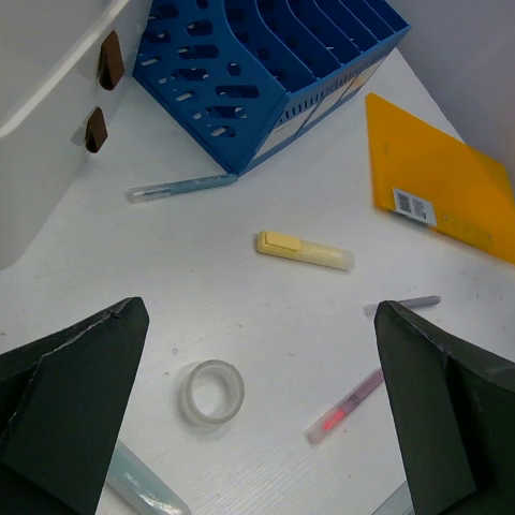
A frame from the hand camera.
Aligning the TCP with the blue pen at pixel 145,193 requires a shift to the left.
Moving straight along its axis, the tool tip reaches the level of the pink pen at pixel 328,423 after 49 millimeters.
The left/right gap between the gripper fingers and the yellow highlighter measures 4 millimeters right.
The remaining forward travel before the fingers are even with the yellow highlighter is 207 millimeters.
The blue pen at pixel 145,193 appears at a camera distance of 407 millimeters.
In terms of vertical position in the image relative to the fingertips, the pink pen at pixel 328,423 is further down.
